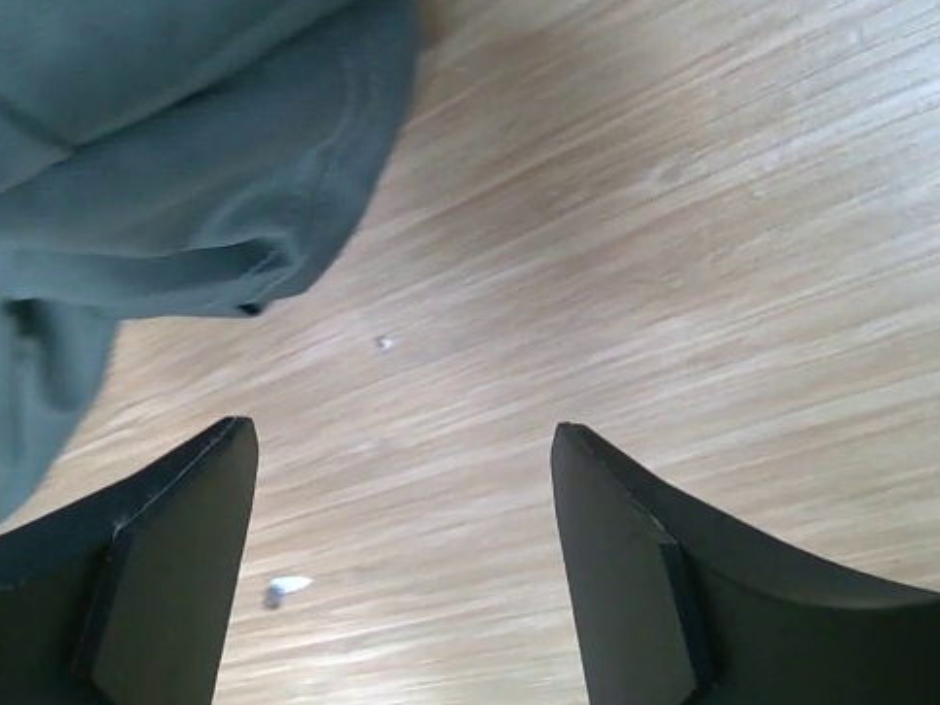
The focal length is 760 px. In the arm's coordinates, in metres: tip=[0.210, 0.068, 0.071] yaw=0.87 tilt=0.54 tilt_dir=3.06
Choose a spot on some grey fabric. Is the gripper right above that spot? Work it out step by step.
Grey fabric: at (88, 105)
Where the gripper would land: (472, 331)
Error right in the image ≈ -0.047 m
Error up in the image ≈ 0.062 m
Image right, in the arm's axes = (cos(yaw), sin(yaw)) = (cos(0.87), sin(0.87)) = (0.645, 0.764)
Image up, in the arm's axes = (-sin(yaw), cos(yaw)) = (-0.764, 0.645)
Move = error right × image right + error up × image up = -0.047 × (0.645, 0.764) + 0.062 × (-0.764, 0.645) = (-0.078, 0.004) m
New position = tip + move = (0.210, 0.068) + (-0.078, 0.004) = (0.132, 0.072) m
Length of the move = √((-0.078)² + 0.004²) = 0.078 m
Lined up (within 0.02 m)? 0.078 ≥ 0.02, so no
